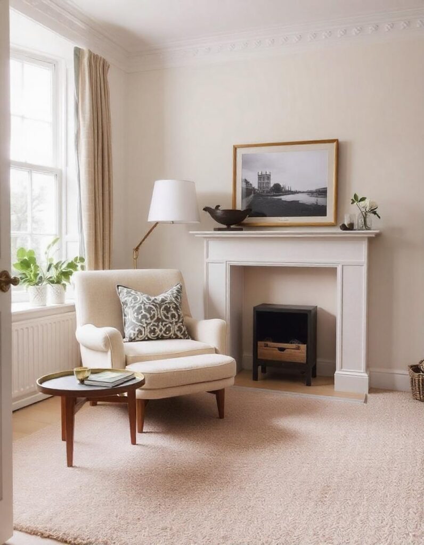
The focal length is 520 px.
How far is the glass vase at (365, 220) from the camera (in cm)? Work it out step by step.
Endpoints: (360, 212), (360, 230)
Physical span ≈ 13.4 cm
Span in pixels = 230 − 212 = 18 px
Depth = focal length × physical span ÷ span in pixels = 520 × 13.4 ÷ 18 = 387.1 cm
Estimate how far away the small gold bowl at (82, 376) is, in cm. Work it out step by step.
Endpoints: (73, 371), (91, 371)
Physical span ≈ 9.3 cm
Span in pixels = 91 − 73 = 18 px
Depth = focal length × physical span ÷ span in pixels = 520 × 9.3 ÷ 18 = 268.7 cm
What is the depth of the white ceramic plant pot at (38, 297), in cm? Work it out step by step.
Endpoints: (37, 285), (37, 306)
Physical span ≈ 15.2 cm
Span in pixels = 306 − 285 = 21 px
Depth = focal length × physical span ÷ span in pixels = 520 × 15.2 ÷ 21 = 376.4 cm
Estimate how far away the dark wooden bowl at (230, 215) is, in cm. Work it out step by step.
Endpoints: (202, 209), (251, 213)
Physical span ≈ 40.1 cm
Span in pixels = √((251 − 202)² + (213 − 209)²) = 49 px
Depth = focal length × physical span ÷ span in pixels = 520 × 40.1 ÷ 49 = 425.6 cm
